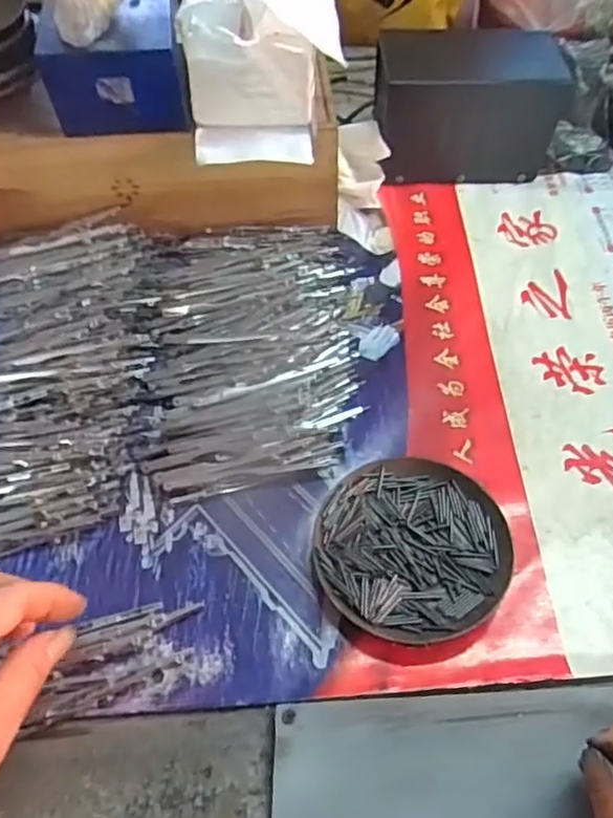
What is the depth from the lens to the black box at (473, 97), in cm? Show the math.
Edge pixels: (373, 105), (568, 105)
Physical size across the line of sight ≈ 17.9 cm
Apparent size = 568 - 373 = 195 px
Focal length ≈ 650 px
Depth = focal length × physical size / apparent size = 650 × 17.9 / 195 = 59.7 cm
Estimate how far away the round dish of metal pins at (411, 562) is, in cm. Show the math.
Edge pixels: (311, 551), (513, 551)
Physical size across the line of sight ≈ 12.2 cm
Apparent size = 513 - 311 = 202 px
Depth = focal length × physical size / apparent size = 650 × 12.2 / 202 = 39.3 cm
